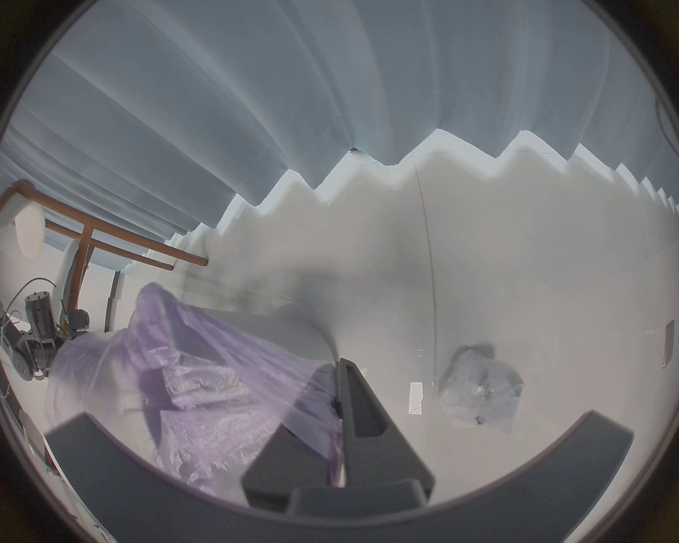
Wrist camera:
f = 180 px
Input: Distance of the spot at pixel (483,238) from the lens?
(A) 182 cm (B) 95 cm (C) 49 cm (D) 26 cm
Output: D
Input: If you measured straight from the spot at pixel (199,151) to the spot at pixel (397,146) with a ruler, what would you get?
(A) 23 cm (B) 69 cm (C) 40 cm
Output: C
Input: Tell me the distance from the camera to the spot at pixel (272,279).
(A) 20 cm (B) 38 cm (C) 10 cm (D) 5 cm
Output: B
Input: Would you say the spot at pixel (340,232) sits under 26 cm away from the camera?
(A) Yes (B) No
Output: B
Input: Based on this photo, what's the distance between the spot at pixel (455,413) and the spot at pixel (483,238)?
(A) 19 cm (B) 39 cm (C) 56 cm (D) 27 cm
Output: D
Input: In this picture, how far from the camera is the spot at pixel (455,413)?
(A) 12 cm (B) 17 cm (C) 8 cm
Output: B
